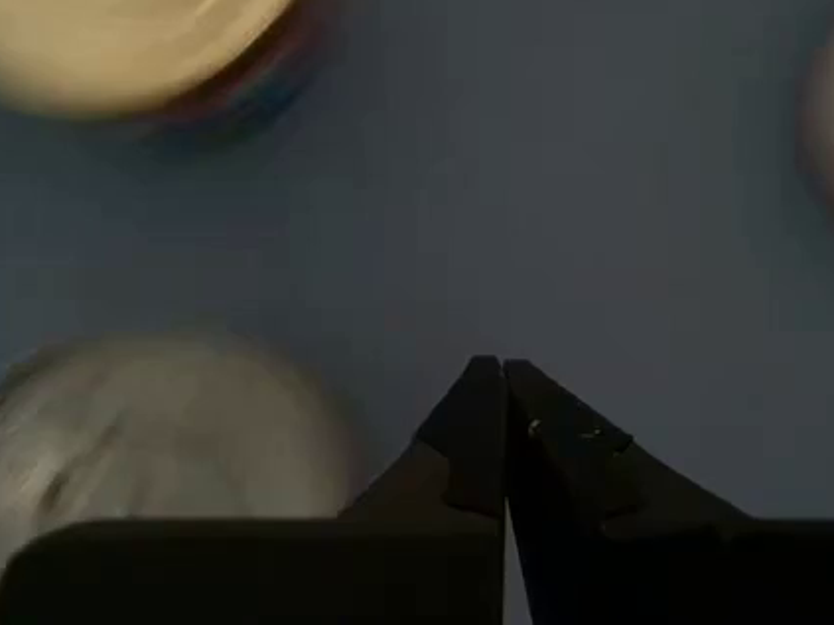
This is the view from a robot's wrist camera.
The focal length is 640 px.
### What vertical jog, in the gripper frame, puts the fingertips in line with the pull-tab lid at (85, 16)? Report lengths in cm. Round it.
The gripper should go 6 centimeters up.

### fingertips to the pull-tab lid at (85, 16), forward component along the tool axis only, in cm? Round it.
It's 3 centimeters.

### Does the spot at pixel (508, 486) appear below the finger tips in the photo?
Yes.

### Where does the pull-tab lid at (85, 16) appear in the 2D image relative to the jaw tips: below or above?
The pull-tab lid at (85, 16) appears above the jaw tips in the 2D image.

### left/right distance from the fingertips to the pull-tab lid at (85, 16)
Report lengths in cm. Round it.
I'd say 8 centimeters left.

